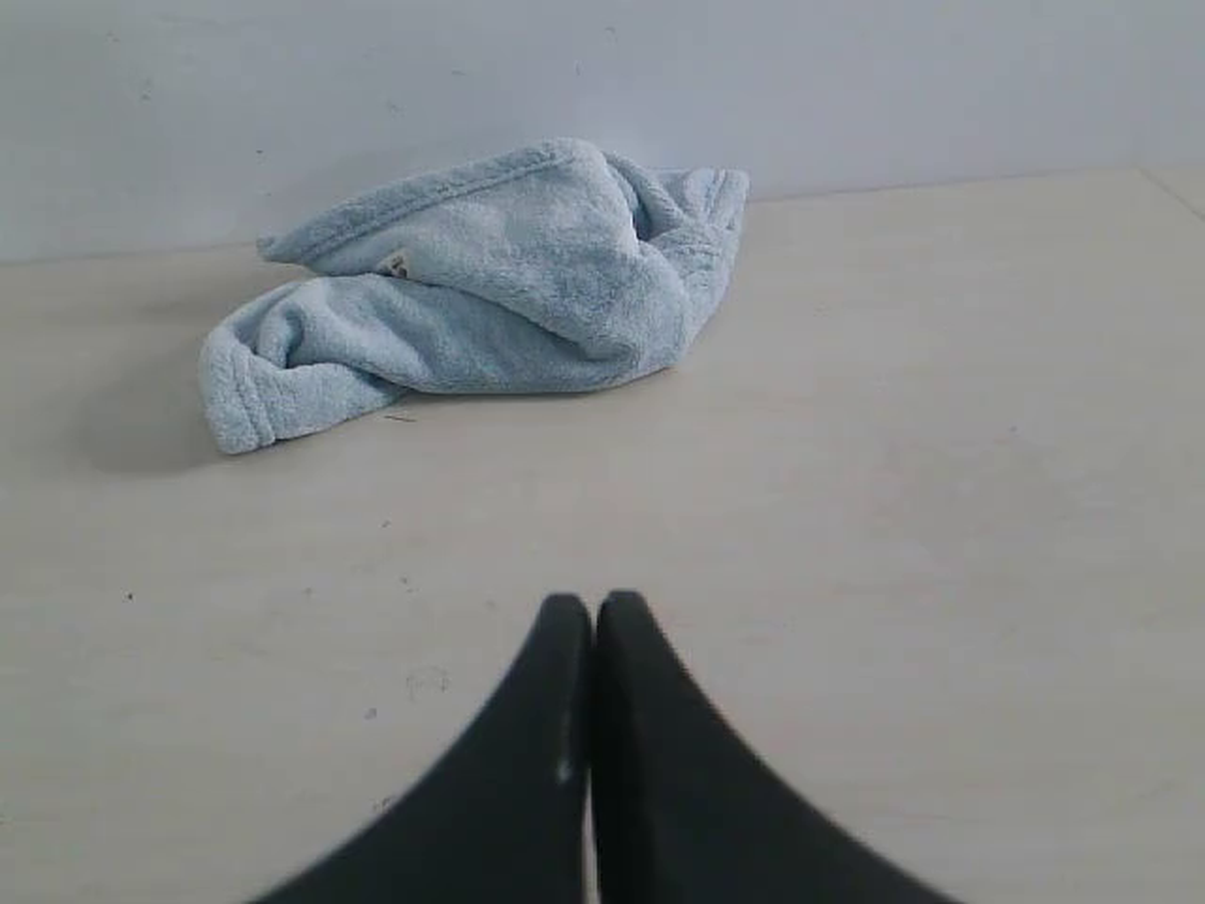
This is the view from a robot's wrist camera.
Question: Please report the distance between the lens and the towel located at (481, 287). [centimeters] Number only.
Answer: 47.6

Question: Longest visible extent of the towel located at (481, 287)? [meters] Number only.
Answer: 0.294

